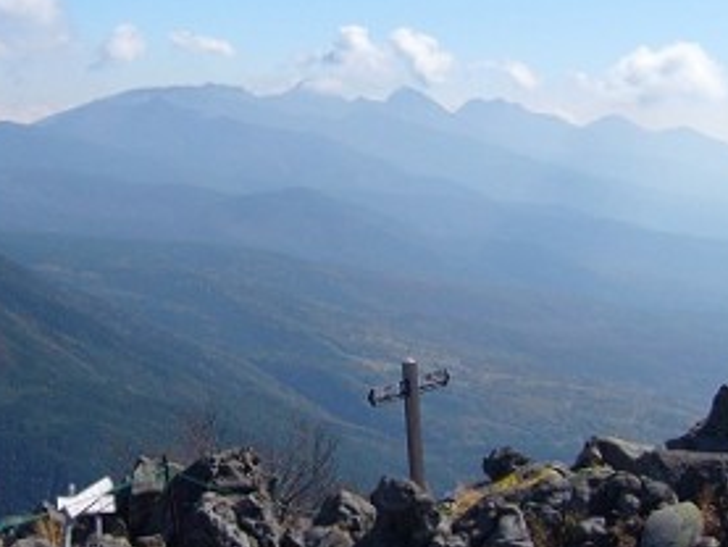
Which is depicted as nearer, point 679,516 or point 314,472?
point 679,516

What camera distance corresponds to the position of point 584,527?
12.2 m

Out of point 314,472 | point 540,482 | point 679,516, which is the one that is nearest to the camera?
point 679,516

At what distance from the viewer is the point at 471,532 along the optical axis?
12449 millimetres

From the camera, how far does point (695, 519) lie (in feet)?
39.7

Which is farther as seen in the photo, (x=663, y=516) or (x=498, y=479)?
(x=498, y=479)

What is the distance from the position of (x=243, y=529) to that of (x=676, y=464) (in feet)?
16.7

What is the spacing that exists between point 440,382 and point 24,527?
9.70 meters

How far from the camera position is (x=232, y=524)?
13.5 m

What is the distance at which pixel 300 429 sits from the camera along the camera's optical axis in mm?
45984

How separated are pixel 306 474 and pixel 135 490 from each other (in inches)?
802

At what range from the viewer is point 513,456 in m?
19.4

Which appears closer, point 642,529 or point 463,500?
point 642,529

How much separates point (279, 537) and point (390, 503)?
2399 millimetres

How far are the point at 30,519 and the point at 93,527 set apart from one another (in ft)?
2.88

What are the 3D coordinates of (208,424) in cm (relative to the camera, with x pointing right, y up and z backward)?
(-444, -432, -3424)

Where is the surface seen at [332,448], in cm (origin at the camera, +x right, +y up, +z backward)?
(-113, -610, -4212)

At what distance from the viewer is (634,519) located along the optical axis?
12.3 m

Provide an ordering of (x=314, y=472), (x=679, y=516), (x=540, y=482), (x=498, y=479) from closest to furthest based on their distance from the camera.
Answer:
(x=679, y=516) < (x=540, y=482) < (x=498, y=479) < (x=314, y=472)

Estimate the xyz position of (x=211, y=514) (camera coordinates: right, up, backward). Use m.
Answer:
(-1.71, -2.69, -13.44)

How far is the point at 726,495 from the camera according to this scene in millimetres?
13378

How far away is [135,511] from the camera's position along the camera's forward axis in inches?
591

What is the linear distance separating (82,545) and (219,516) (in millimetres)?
1530
